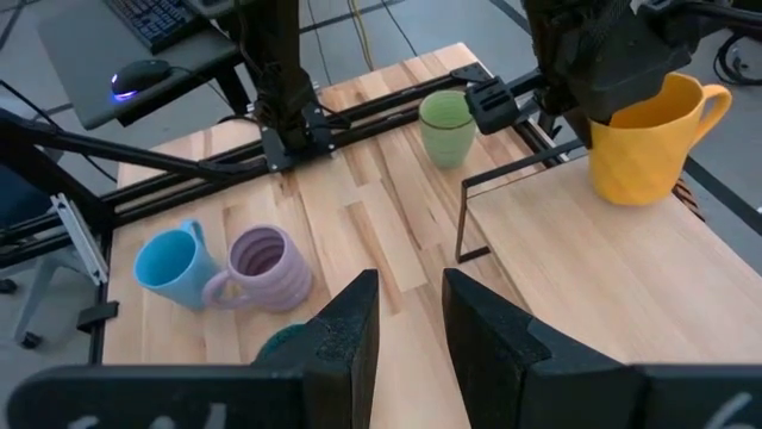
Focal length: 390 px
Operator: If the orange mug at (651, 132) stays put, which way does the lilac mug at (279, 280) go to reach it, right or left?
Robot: right
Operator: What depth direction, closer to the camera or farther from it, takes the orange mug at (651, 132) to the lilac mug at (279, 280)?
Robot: farther
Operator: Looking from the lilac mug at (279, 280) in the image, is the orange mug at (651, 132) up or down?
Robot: up
